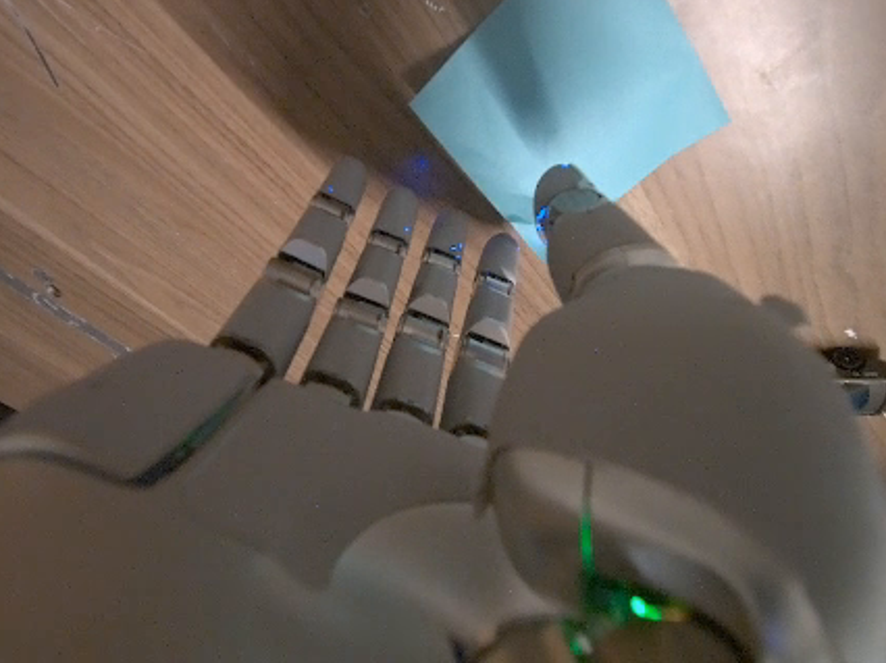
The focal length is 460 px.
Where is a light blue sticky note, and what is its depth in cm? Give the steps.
Pixel: (570, 84)
Edge pixels: (506, 0), (636, 181)
Size in pixels = √((636 - 506)² + (181 - 0)²) = 223 px
Physical size ≈ 7.5 cm
Distance = focal length × physical size / size in pixels = 460 × 7.5 / 223 = 15.5 cm
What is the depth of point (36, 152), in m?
0.23
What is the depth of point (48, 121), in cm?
21.2
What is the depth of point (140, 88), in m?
0.19
